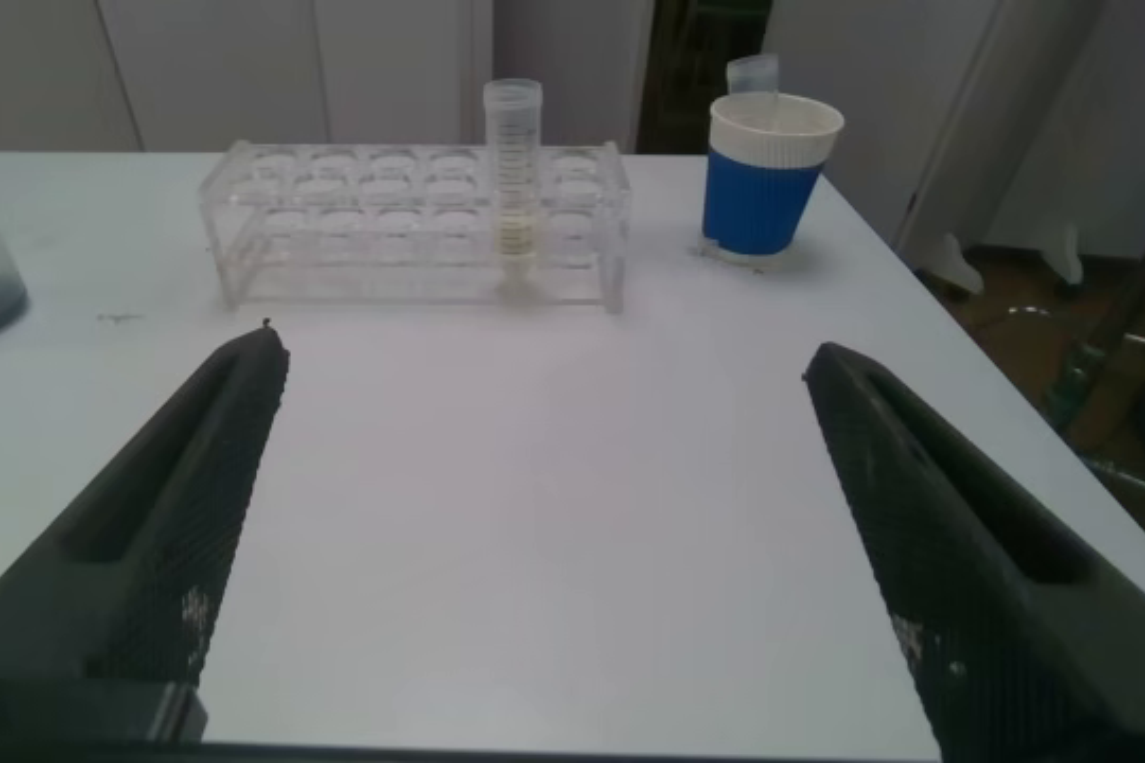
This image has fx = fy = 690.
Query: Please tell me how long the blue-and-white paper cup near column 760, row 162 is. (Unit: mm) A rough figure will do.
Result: 106 mm
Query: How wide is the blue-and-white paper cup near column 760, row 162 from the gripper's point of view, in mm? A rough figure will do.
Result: 62 mm
